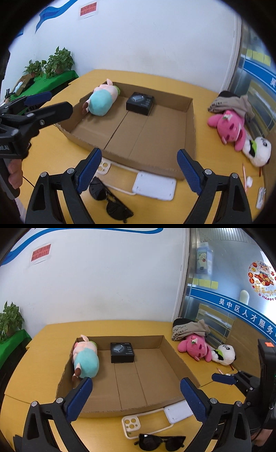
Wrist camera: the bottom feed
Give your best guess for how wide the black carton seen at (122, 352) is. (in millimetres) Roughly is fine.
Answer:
101 mm.
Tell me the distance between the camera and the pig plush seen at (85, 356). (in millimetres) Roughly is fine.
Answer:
318 mm.
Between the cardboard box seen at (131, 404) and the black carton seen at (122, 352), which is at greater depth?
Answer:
The black carton.
